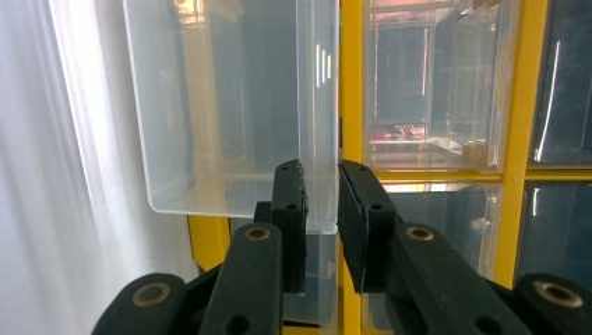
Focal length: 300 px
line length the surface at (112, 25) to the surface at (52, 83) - 1.8 inches
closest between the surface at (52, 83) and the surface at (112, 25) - the surface at (52, 83)
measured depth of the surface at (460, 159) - 7.4 inches
